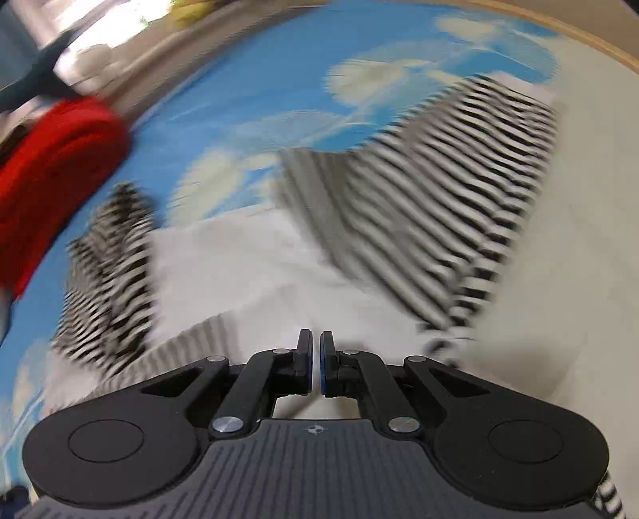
Input: Can you tell how far the point at (368, 50) is from the camera? I need it in m. A rough figure will do.
Output: about 0.43 meters
Input: checking depth order, the point at (379, 396) or the shirt at pixel (248, 272) nearer the camera?
Output: the point at (379, 396)
Input: Compute the depth of the point at (159, 108) in camera coordinates. I need it in m. A rough figure will do.
Output: about 0.68 meters
Input: Give the range difference of the point at (536, 204) relative to the point at (282, 462). I need it in m. A rough figure will do.
Output: about 0.16 meters
Input: I'd like to know the distance between the point at (379, 396) and the shirt at pixel (248, 272). I need it in m. A rough figure will do.
Output: about 0.21 meters
Input: Could you estimate how far the point at (422, 54) is from the camera? I need it in m. A rough figure will do.
Output: about 0.38 meters
Input: distance camera the point at (131, 118)
I need it in m. A rough figure will do.
Output: about 0.77 meters
